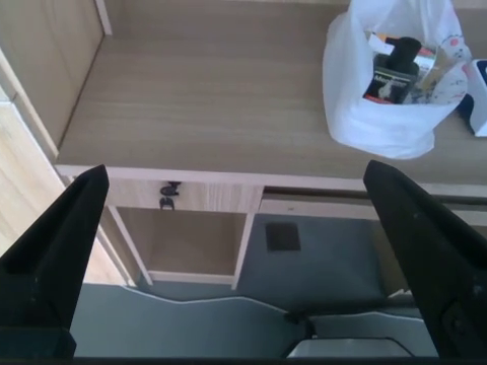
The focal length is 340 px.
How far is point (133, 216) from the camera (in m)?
0.821
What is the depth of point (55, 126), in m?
0.510
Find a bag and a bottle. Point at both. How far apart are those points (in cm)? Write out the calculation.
Bag: pixel (385, 130), depth ≈ 43.3 cm
Bottle: pixel (397, 70), depth ≈ 47.1 cm
Difference across the image ≈ 9.9 cm
Depth difference = 47.1 − 43.3 = 3.8 cm
Total distance = √(difference across the image² + depth difference²) = √(9.9² + 3.8²) = 10.6 cm
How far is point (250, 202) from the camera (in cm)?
59.4
